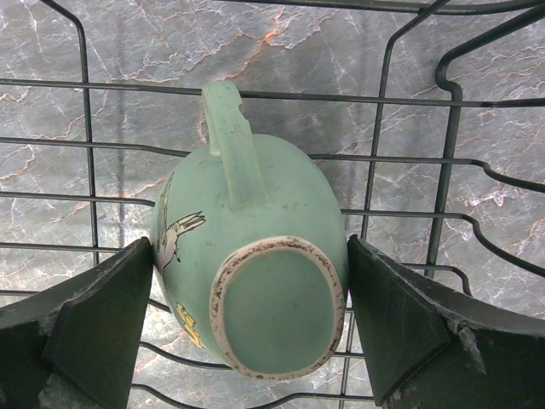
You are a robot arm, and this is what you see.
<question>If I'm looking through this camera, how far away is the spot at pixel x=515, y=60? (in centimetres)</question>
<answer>About 18.8 cm.</answer>
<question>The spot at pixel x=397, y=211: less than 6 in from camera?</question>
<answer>No.</answer>
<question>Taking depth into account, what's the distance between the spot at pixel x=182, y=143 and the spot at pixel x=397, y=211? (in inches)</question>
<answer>About 4.7 in.</answer>
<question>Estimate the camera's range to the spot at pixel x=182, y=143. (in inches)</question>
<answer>About 7.4 in.</answer>
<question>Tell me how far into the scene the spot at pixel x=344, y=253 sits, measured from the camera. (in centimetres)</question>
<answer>About 12.6 cm.</answer>
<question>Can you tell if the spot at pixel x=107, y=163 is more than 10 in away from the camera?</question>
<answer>No.</answer>
